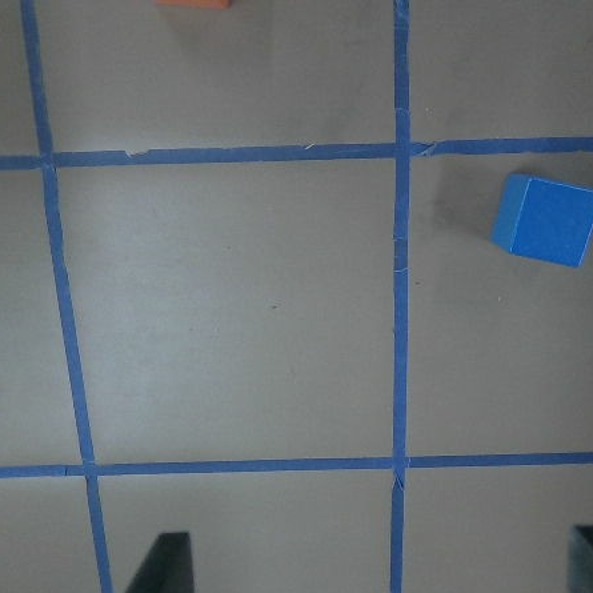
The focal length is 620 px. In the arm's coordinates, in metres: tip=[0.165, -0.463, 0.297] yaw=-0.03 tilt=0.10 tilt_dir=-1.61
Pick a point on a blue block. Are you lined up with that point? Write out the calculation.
Blue block: pixel (548, 221)
Spot straight below the gripper: (347, 313)
Gap right in the picture ~ 0.126 m
Gap up in the picture ~ 0.067 m
Picture right, in the arm's axes = (cos(yaw), sin(yaw)) = (cos(-0.03), sin(-0.03)) = (1.000, -0.030)
Picture up, in the arm's axes = (-sin(yaw), cos(yaw)) = (0.030, 1.000)
Move = gap right * picture right + gap up * picture up = 0.126 * (1.000, -0.030) + 0.067 * (0.030, 1.000) = (0.128, 0.063) m
New position = tip + move = (0.165, -0.463) + (0.128, 0.063) = (0.293, -0.400) m
Length of the move = sqrt(0.128**2 + 0.063**2) = 0.143 m
Lined up (within 0.02 m)? 0.143 >= 0.02, so no
